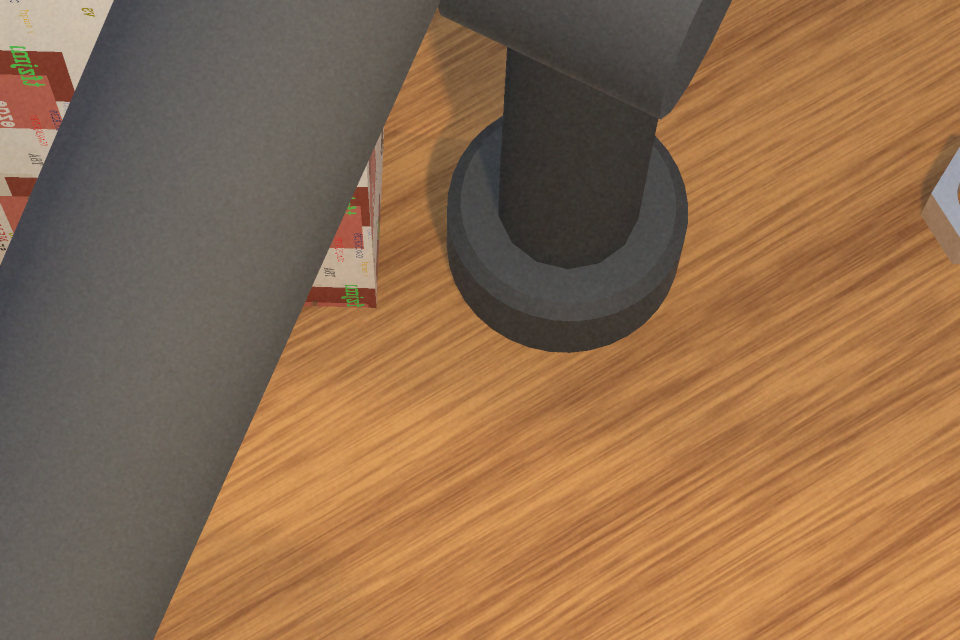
(1) what's the real distance the spot at column 550, row 163 to the spot at column 327, row 300
Give it in centimeters. Answer in a sentence.
Solution: That's roughly 11.7 centimetres.
(2) quick check: the spot at column 706, row 525 or the spot at column 74, row 134 closer to cam? Answer in a sentence.
Solution: The spot at column 74, row 134 sits closer.
(3) Does the spot at column 550, row 163 appear closer to the camera than the spot at column 384, row 290 in this picture?
Solution: yep
(4) Report the depth value at the spot at column 131, row 18. Give it in centimeters. Answer in a sentence.
Solution: I'd say 31.4 centimetres.
(5) Tell me the distance from the camera to the spot at column 489, row 614. Give it in centimeters. Tell me briefly.
Solution: Close to 67.9 centimetres.
